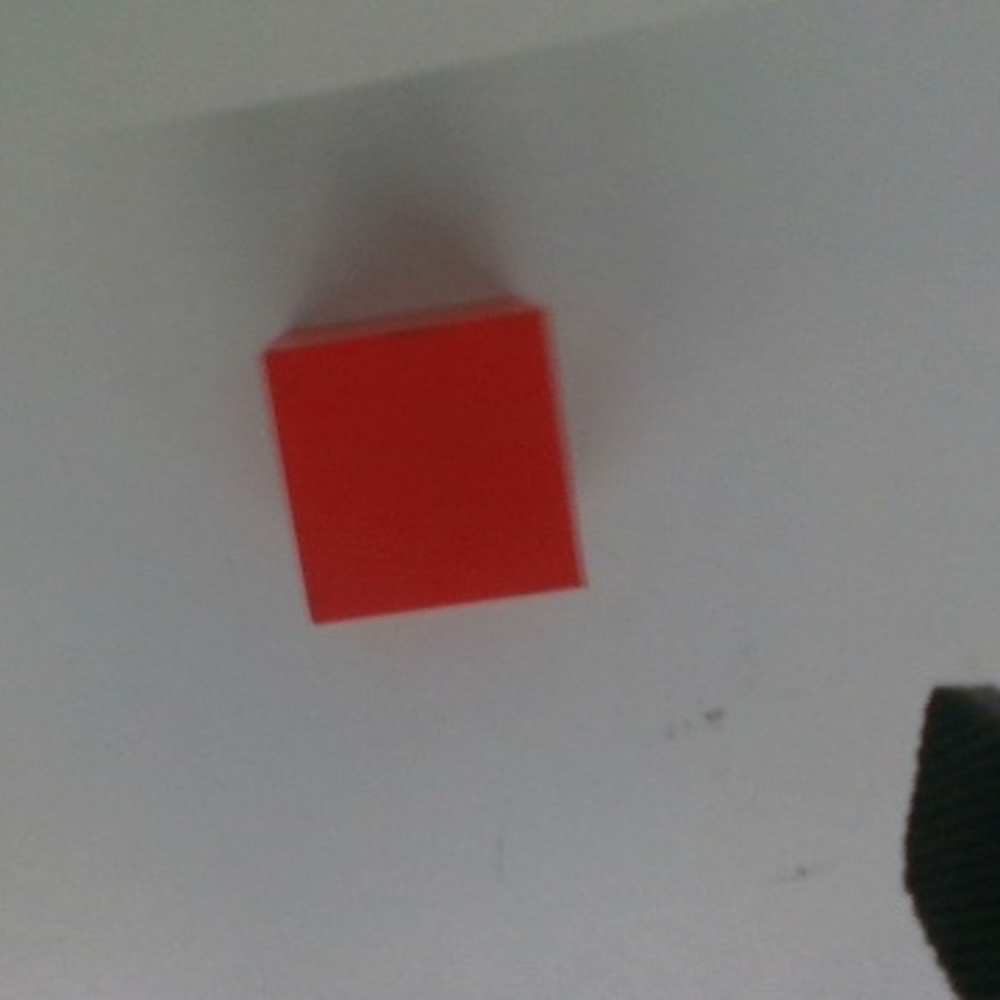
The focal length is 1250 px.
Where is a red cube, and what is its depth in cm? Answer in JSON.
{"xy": [420, 434], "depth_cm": 21.0}
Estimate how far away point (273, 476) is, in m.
0.27
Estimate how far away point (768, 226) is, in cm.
25.1
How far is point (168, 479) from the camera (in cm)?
26.7
